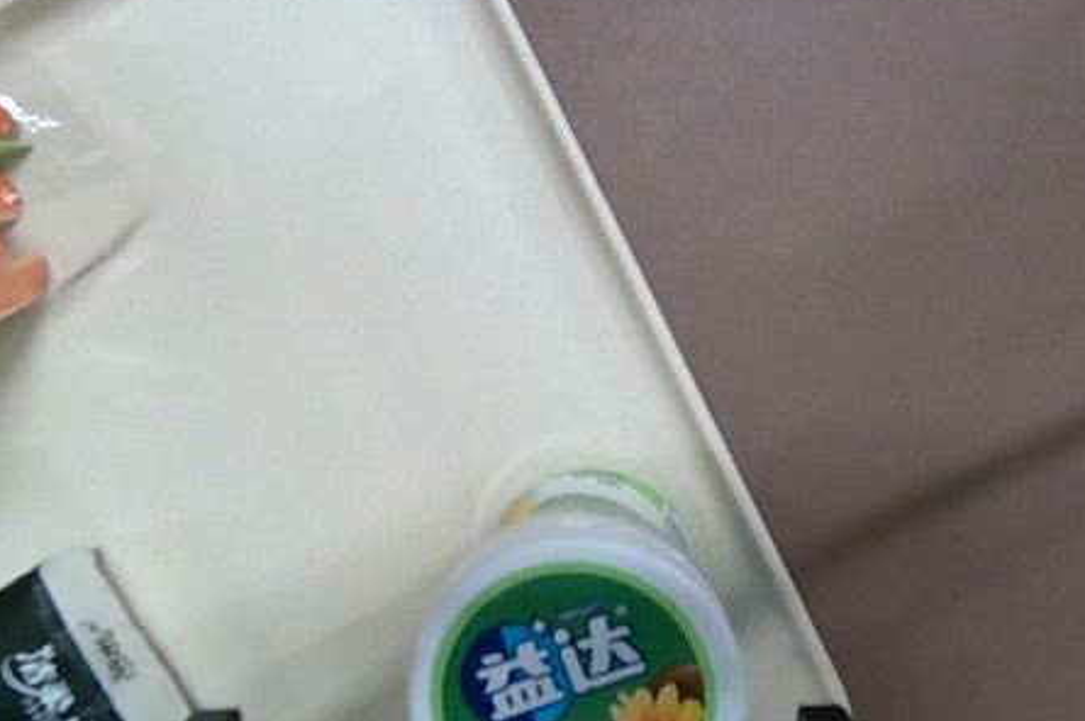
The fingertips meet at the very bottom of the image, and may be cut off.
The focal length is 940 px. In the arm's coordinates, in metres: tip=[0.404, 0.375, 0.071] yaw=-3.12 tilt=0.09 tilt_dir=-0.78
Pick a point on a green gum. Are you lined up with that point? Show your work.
Green gum: at (581, 700)
Where the gripper would land: (529, 715)
Offset right in the picture ≈ 0.009 m
Offset up in the picture ≈ 0.005 m
Picture right, in the arm's axes = (cos(yaw), sin(yaw)) = (cos(-3.12), sin(-3.12)) = (-1.000, -0.022)
Picture up, in the arm's axes = (-sin(yaw), cos(yaw)) = (0.022, -1.000)
Move = offset right * picture right + offset up * picture up = 0.009 * (-1.000, -0.022) + 0.005 * (0.022, -1.000) = (-0.009, -0.005) m
Target = tip + move = (0.404, 0.375) + (-0.009, -0.005) = (0.395, 0.370) m
Length of the move = sqrt((-0.009)^2 + (-0.005)^2) = 0.010 m
Lined up (within 0.02 m)? 0.010 < 0.02, so yes
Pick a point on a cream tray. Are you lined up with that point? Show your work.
Cream tray: at (335, 269)
Where the gripper would land: (529, 715)
Offset right in the picture ≈ -0.055 m
Offset up in the picture ≈ 0.080 m
Picture right, in the arm's axes = (cos(yaw), sin(yaw)) = (cos(-3.12), sin(-3.12)) = (-1.000, -0.022)
Picture up, in the arm's axes = (-sin(yaw), cos(yaw)) = (0.022, -1.000)
Move = offset right * picture right + offset up * picture up = -0.055 * (-1.000, -0.022) + 0.080 * (0.022, -1.000) = (0.057, -0.079) m
Target = tip + move = (0.404, 0.375) + (0.057, -0.079) = (0.461, 0.296) m
Length of the move = sqrt(0.057^2 + (-0.079)^2) = 0.097 m
Lined up (within 0.02 m)? 0.097 >= 0.02, so no
